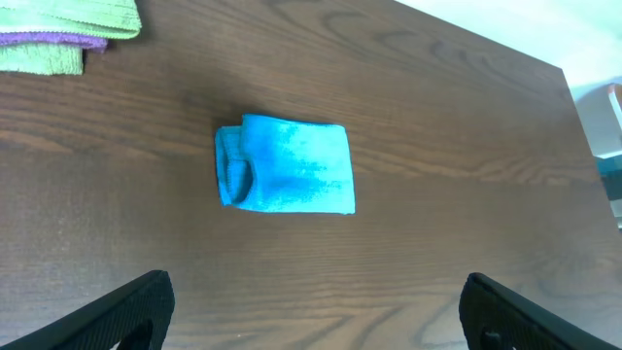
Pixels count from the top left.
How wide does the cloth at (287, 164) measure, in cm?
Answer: 10.4 cm
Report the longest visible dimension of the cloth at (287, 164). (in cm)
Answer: 15.8 cm
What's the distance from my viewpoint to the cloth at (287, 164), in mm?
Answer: 346 mm
